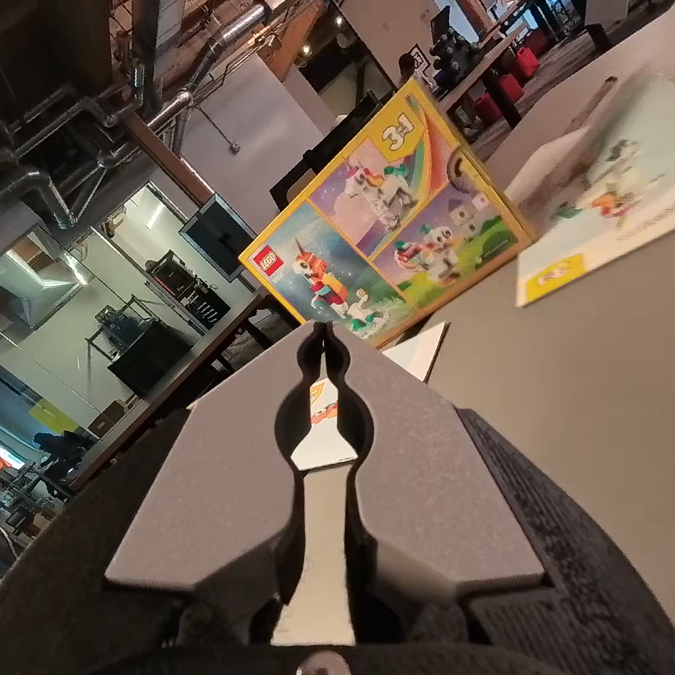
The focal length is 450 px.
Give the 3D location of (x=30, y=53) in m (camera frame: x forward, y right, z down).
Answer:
(3.931, -2.564, -2.335)

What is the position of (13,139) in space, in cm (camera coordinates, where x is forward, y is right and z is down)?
(414.4, -290.1, -173.8)

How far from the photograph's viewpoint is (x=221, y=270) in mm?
2069

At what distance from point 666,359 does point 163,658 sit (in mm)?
202

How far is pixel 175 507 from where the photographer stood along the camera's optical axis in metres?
0.072

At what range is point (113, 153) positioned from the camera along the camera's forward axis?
4.830 meters

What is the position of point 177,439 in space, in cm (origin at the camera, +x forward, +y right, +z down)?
(8.6, -3.1, 2.0)

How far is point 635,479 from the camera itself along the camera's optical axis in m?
0.152

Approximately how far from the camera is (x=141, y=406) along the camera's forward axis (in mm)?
2380

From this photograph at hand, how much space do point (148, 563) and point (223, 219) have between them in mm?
2078

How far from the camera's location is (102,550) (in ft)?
0.212

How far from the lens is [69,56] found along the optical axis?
420.2 centimetres

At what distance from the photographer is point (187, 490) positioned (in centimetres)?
7.5

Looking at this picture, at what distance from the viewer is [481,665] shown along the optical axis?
0.049 m
